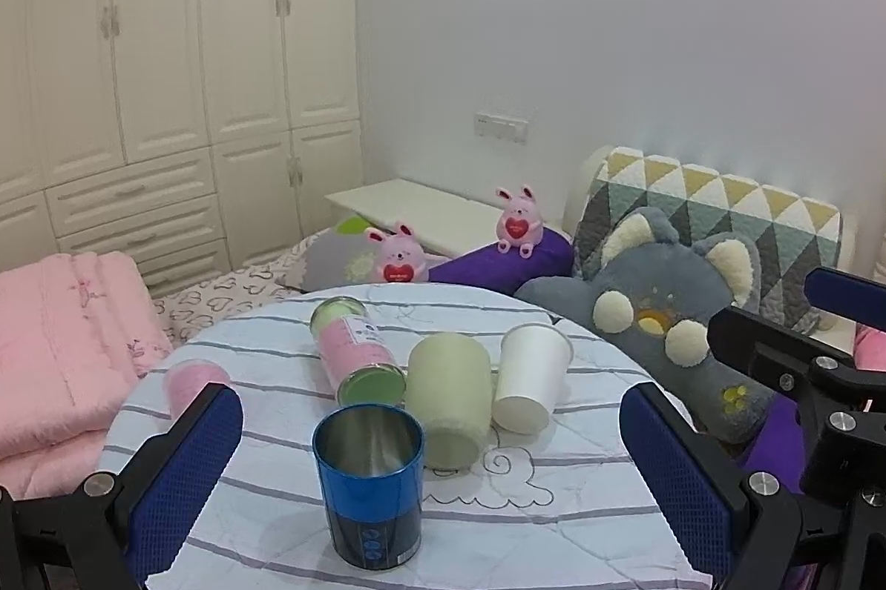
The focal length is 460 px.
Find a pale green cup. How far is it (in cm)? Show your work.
Position in the image: (447, 396)
Endpoints: (403, 398), (490, 406)
Size in pixels = sqrt((490 - 403)^2 + (406 - 398)^2) = 87 px
True size: about 7.1 cm
Distance = focal length * true size / size in pixels = 460 * 7.1 / 87 = 37.5 cm
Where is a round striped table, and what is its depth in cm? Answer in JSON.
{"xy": [512, 583], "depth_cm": 24.4}
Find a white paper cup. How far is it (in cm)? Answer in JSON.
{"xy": [529, 374], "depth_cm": 38.0}
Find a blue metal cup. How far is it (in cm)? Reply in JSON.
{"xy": [369, 490], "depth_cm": 22.5}
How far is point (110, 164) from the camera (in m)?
1.552
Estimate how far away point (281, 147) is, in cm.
205.1
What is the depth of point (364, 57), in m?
2.084
